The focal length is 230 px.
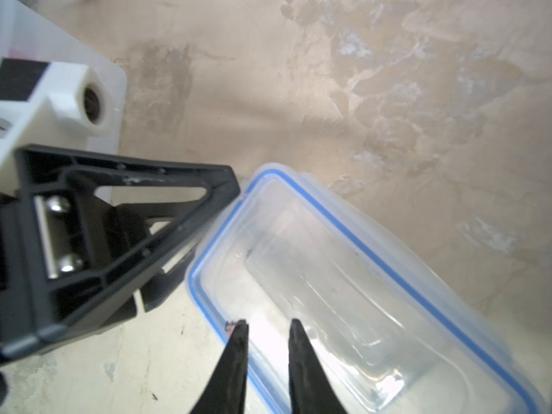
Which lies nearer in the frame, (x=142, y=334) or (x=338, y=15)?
(x=338, y=15)

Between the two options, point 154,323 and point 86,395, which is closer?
point 154,323

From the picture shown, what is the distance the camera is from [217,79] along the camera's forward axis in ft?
0.662

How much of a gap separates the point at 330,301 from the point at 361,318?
0.020 meters

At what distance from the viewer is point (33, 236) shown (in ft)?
0.282

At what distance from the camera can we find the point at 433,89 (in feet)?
0.464

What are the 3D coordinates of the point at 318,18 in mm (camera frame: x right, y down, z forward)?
(31, -129, 170)

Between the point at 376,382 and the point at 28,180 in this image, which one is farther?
the point at 376,382

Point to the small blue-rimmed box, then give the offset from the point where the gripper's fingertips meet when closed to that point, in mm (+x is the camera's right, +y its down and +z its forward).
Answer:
[335,287], offset (41, -2, 56)

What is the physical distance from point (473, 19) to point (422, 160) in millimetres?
78

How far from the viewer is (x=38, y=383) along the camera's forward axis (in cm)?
27.8

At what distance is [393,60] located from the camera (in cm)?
15.0

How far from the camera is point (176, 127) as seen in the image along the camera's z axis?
21.7 centimetres

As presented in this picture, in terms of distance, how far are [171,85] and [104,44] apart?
13.2 centimetres

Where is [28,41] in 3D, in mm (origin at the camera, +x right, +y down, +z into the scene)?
(-194, -121, 175)

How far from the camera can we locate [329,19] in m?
0.167

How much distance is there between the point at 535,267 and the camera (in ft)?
0.398

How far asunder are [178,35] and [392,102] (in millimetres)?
207
